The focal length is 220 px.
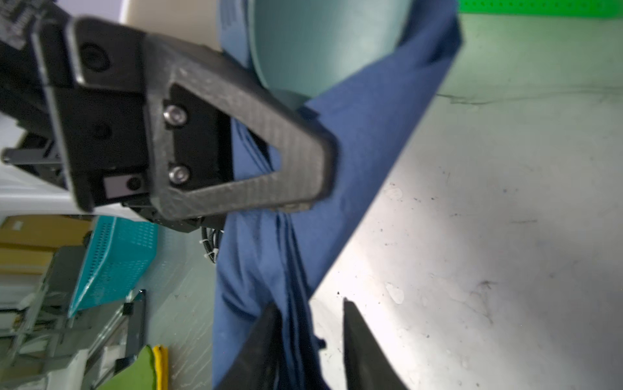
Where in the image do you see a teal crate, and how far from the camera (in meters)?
[114,259], 0.488 meters

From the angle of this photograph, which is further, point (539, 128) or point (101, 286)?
point (101, 286)

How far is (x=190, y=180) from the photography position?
8.9cm

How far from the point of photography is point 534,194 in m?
0.150

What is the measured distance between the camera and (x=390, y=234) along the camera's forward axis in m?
0.205

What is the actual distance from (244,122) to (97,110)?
59 millimetres

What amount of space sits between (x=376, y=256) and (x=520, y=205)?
0.112m

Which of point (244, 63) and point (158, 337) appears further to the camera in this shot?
point (158, 337)

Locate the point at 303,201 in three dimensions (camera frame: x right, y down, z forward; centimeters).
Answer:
(-0.1, 0.3, 6.2)

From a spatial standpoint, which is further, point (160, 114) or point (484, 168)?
point (484, 168)

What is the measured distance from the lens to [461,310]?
0.158 metres

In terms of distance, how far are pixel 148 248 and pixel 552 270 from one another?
0.705 meters

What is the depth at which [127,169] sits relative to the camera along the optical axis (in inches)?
3.67

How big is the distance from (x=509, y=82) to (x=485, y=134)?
0.147 feet

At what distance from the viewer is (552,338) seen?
128 millimetres

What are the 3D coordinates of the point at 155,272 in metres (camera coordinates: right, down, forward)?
(-0.380, 0.196, 0.547)

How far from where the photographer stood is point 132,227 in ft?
1.795

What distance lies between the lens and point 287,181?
0.206 feet
